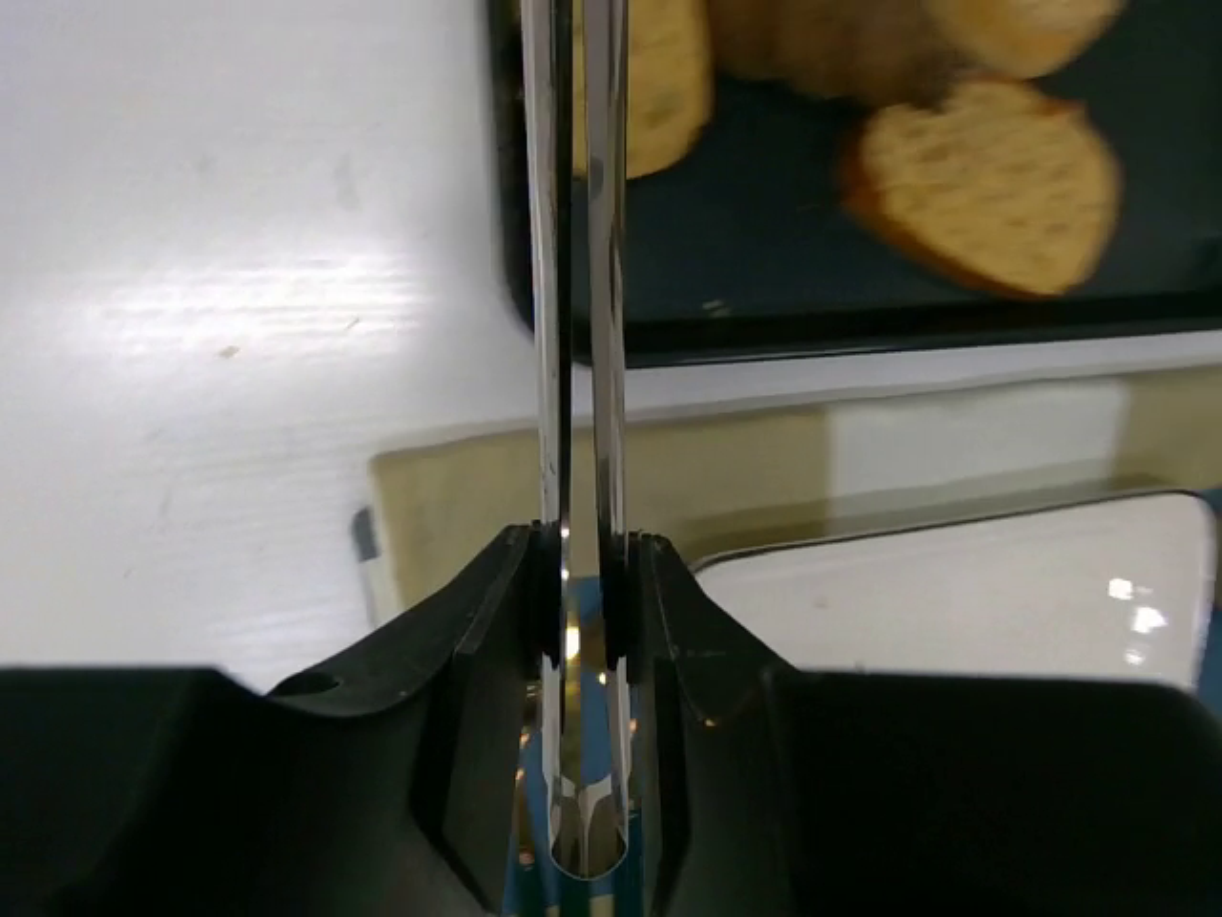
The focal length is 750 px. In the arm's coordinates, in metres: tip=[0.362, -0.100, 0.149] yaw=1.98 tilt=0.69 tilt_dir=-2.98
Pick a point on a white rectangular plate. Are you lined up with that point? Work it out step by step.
White rectangular plate: at (993, 595)
Spot straight below the gripper: (580, 549)
Gap right in the picture ≈ 0.208 m
Gap up in the picture ≈ -0.081 m
Picture right, in the arm's axes = (cos(yaw), sin(yaw)) = (cos(1.98), sin(1.98)) = (-0.398, 0.917)
Picture up, in the arm's axes = (-sin(yaw), cos(yaw)) = (-0.917, -0.398)
Move = gap right × picture right + gap up × picture up = 0.208 × (-0.398, 0.917) + (-0.081) × (-0.917, -0.398) = (-0.009, 0.223) m
Goal = tip + move = (0.362, -0.100) + (-0.009, 0.223) = (0.353, 0.123) m
Distance to move = √((-0.009)² + 0.223²) = 0.223 m
Lined up (within 0.02 m)? 0.223 ≥ 0.02, so no
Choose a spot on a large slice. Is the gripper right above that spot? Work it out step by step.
Large slice: at (984, 182)
Spot straight below the gripper: (580, 549)
Gap right in the picture ≈ 0.171 m
Gap up in the picture ≈ 0.092 m
Picture right, in the arm's axes = (cos(yaw), sin(yaw)) = (cos(1.98), sin(1.98)) = (-0.398, 0.917)
Picture up, in the arm's axes = (-sin(yaw), cos(yaw)) = (-0.917, -0.398)
Move = gap right × picture right + gap up × picture up = 0.171 × (-0.398, 0.917) + 0.092 × (-0.917, -0.398) = (-0.152, 0.120) m
Goal = tip + move = (0.362, -0.100) + (-0.152, 0.120) = (0.210, 0.020) m
Distance to move = √((-0.152)² + 0.120²) = 0.194 m
Lined up (within 0.02 m)? 0.194 ≥ 0.02, so no
